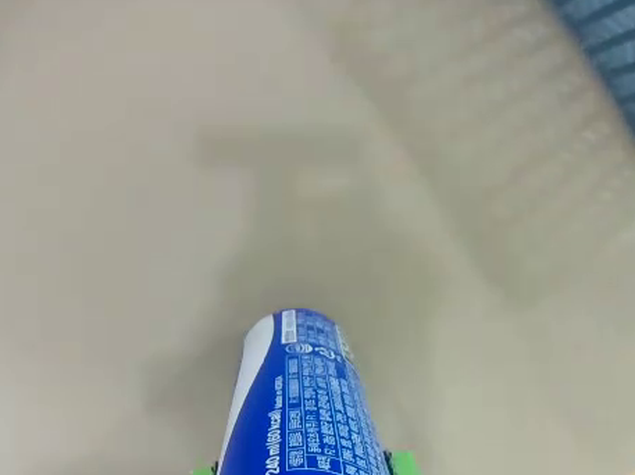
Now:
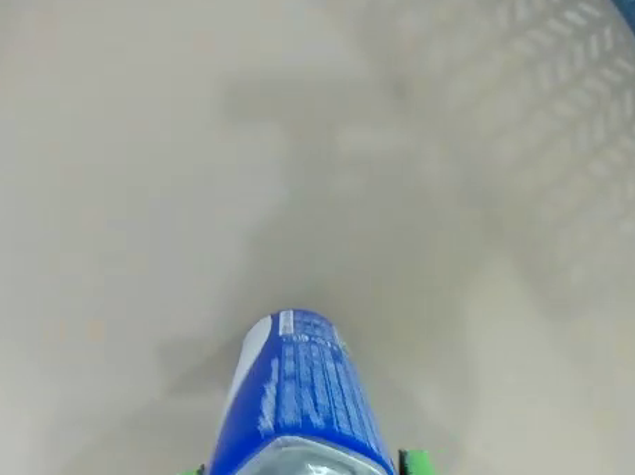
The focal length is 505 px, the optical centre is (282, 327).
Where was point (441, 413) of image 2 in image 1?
[406, 401]
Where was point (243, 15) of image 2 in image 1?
[227, 27]
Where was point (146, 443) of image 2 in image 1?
[120, 431]
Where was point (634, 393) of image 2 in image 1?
[592, 385]
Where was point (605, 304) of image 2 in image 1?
[560, 298]
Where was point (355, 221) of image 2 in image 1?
[323, 215]
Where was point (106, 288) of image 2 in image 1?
[88, 275]
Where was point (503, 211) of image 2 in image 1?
[461, 209]
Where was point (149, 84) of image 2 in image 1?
[138, 85]
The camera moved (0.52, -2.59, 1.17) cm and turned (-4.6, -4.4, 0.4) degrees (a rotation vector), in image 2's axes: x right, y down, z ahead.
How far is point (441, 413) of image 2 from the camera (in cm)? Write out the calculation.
Match in image 1: (406, 401)
Lens distortion: small
Corrected for the turn = (406, 401) rotated by (4.6, 4.4, -0.4) degrees = (447, 360)
Shift in y = 360 - 413 = -53 px
Pixels from centre = 360 - 327 = 33 px
Depth = (focal length * move down - pixels from centre * move ahead) / shift = (505 * (-2.59) - 33 * 1.17) / (-53) = (-1307.95 - 38.61) / (-53) = -1346.56 / (-53) = 25.4 cm
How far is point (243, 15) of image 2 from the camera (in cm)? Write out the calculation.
Match in image 1: (227, 27)
Lens distortion: too large to triangulate
Depth ≈ 19.4 cm
